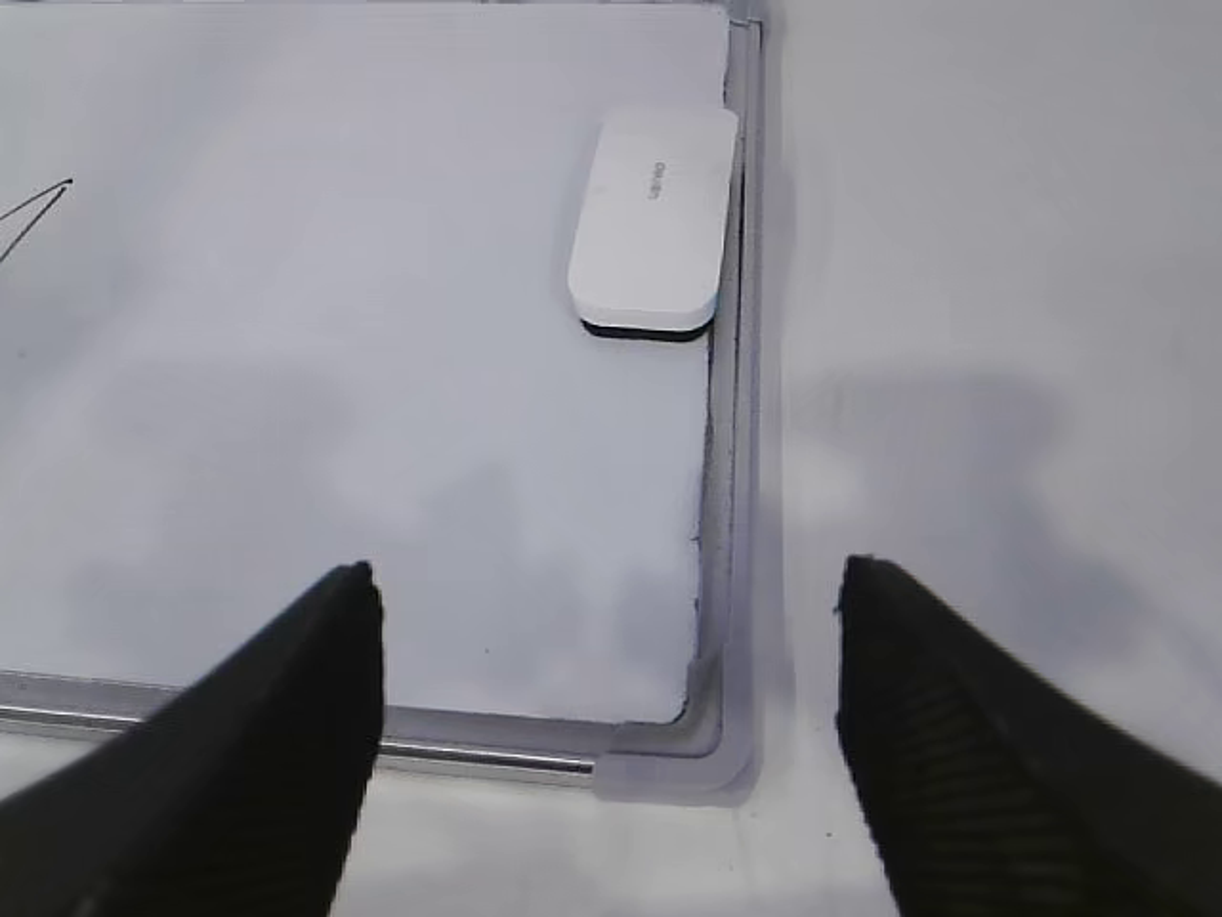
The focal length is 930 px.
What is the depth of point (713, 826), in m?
0.285
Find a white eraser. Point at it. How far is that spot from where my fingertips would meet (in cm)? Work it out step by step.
Where the fingertips would meet: pixel (606, 620), depth ≈ 12.1 cm
White eraser: pixel (652, 228), depth ≈ 39.0 cm
Forward = object depth − fingertip depth = 39.0 − 12.1 = 26.9 cm
Right of the fingertips ≈ 1.6 cm
Down from the fingertips ≈ -10.7 cm
Total distance = √(forward² + right² + down²) = √(26.9² + 1.6² + (-10.7)²) = 29.0 cm
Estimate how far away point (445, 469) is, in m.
0.357
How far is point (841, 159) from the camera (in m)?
0.457
